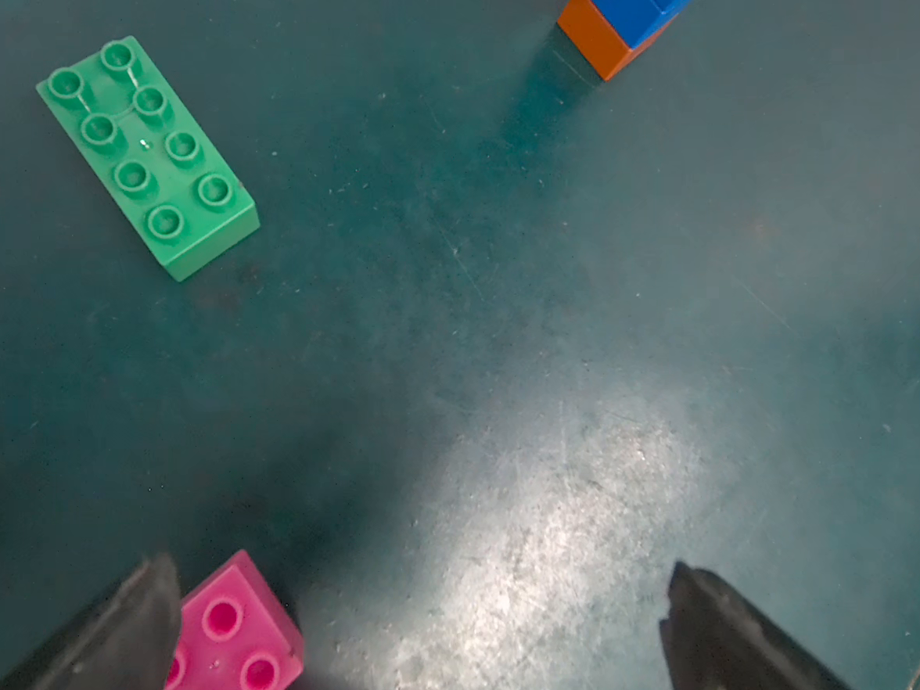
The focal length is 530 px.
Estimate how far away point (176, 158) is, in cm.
15.2
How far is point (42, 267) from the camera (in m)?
0.16
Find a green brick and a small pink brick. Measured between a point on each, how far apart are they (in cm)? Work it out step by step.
Green brick: at (152, 156), depth ≈ 15.4 cm
Small pink brick: at (240, 648), depth ≈ 13.2 cm
Offset across the image ≈ 12.6 cm
Depth offset = 15.4 - 13.2 = 2.2 cm
Distance = √(offset across the image² + depth offset²) = √(12.6² + 2.2²) = 12.8 cm
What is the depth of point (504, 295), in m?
0.18
